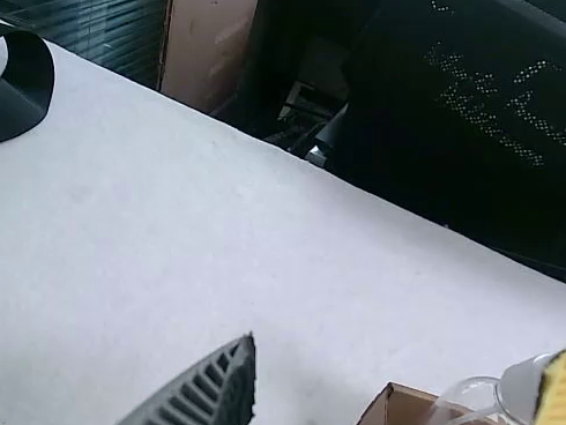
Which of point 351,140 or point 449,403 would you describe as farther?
point 351,140

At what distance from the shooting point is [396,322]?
1.244 feet

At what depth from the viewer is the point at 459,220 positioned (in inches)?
26.46

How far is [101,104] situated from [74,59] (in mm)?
79

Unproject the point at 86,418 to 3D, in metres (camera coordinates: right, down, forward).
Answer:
(-0.098, 0.103, 0.259)

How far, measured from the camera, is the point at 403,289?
410 mm

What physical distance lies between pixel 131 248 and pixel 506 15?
37.3 centimetres

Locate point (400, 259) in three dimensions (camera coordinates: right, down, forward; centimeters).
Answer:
(10.0, 4.0, 43.9)

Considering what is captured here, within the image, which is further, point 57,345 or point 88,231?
point 88,231

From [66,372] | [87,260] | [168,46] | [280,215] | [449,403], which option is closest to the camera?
[449,403]

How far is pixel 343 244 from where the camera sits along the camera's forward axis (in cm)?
43.1

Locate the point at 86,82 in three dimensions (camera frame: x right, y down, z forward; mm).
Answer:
(-183, -120, 499)

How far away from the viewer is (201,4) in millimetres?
1265

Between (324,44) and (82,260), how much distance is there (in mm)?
1677

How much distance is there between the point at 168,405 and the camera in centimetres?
9.3

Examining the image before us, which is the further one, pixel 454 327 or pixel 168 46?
pixel 168 46

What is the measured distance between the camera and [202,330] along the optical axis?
1.053 feet

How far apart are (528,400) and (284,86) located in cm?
190.2

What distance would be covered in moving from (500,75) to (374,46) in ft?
0.472

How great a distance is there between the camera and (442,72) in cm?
54.7

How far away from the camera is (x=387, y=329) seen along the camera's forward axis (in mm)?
370

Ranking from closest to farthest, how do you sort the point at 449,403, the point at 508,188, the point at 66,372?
1. the point at 449,403
2. the point at 66,372
3. the point at 508,188

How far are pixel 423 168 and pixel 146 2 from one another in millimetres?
751
